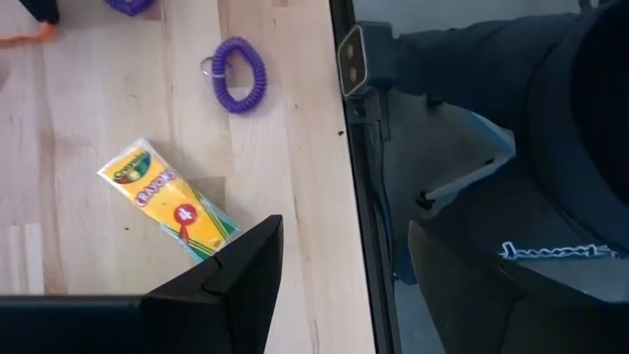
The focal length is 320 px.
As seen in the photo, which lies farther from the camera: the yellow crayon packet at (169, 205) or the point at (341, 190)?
The point at (341, 190) is farther.
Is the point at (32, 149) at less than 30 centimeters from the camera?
Yep
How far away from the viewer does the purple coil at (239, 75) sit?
25.4 centimeters.
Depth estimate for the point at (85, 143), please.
22.6 centimeters from the camera.
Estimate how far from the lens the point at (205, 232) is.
Close to 22.1 centimeters.
